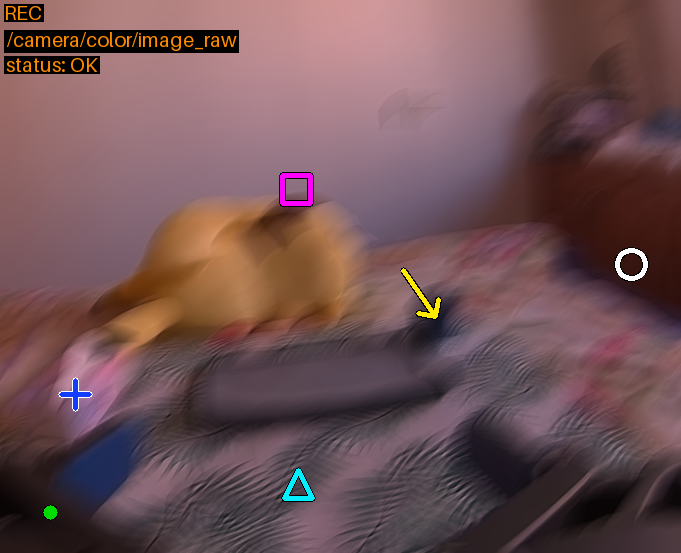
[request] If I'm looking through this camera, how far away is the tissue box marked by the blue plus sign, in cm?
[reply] 46.1 cm
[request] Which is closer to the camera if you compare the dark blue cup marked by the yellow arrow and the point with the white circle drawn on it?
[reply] the dark blue cup marked by the yellow arrow
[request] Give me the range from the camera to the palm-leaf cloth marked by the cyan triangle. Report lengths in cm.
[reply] 40.7 cm
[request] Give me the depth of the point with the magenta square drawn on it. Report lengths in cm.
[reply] 181.5 cm
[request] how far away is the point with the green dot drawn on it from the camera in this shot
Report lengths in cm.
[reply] 6.4 cm
